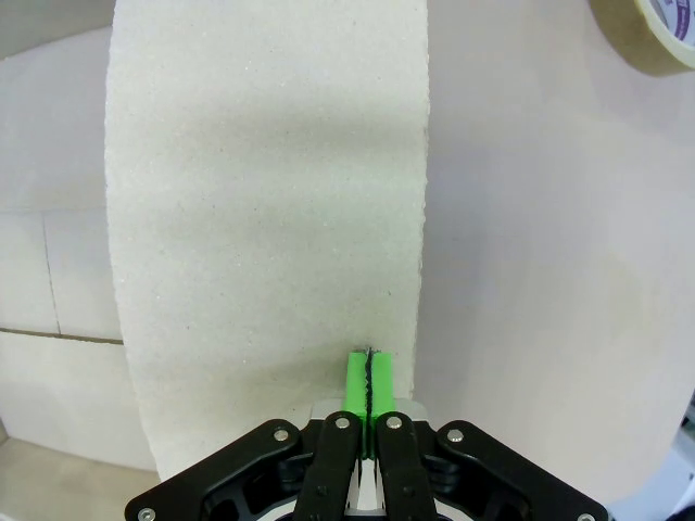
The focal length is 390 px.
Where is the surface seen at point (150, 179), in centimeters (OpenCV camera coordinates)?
(-6.8, -3.1, 12.1)

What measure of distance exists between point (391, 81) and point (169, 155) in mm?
78

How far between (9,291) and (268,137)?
0.902 feet

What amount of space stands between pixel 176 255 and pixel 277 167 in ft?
0.152

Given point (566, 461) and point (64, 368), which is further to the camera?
point (566, 461)

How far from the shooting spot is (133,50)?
10.7cm

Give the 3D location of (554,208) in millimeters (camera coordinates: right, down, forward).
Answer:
(139, -41, 238)

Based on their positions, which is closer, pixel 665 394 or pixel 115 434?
pixel 115 434

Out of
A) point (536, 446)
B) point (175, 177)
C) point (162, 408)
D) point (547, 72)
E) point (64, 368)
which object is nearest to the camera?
point (175, 177)

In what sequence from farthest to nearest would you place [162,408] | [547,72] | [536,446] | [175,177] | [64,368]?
[536,446]
[64,368]
[547,72]
[162,408]
[175,177]

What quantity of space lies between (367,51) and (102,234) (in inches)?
8.18

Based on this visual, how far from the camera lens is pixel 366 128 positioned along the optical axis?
12.3 centimetres

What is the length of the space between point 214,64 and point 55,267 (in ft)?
0.699

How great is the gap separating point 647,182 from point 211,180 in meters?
0.302

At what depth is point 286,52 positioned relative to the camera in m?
0.114

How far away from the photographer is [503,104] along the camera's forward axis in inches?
8.70

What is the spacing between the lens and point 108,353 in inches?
9.65

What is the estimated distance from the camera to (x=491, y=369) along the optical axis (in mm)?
264

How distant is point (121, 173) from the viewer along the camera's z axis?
11.8 centimetres

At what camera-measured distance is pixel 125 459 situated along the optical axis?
26.9 centimetres

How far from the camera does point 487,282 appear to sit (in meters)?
0.248

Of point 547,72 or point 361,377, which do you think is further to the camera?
point 547,72

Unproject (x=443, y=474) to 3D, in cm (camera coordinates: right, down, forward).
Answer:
(2.6, 5.6, 9.5)
